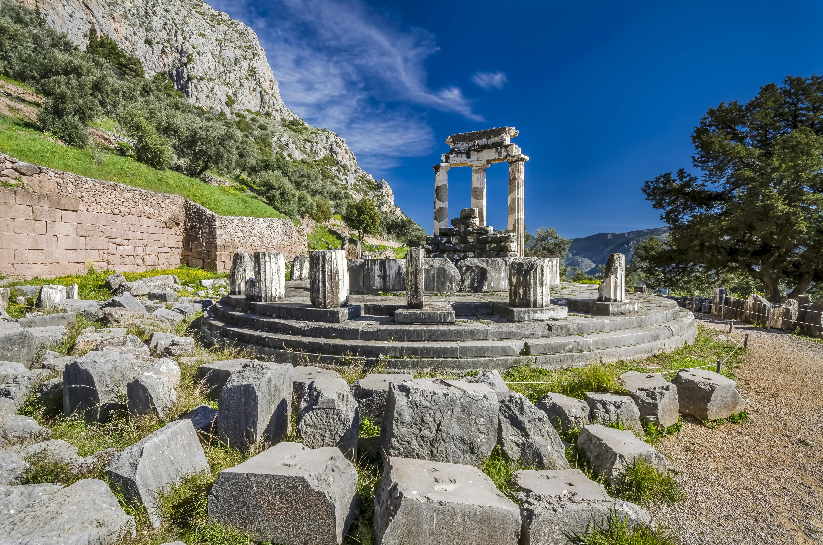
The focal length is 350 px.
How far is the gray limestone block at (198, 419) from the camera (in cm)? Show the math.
Edge pixels: (180, 416), (210, 431)
Actual size ≈ 31.5 cm
Size in pixels = √((210 − 180)² + (431 − 416)²) = 34 px
Depth = focal length × actual size ÷ size in pixels = 350 × 31.5 ÷ 34 = 324.3 cm
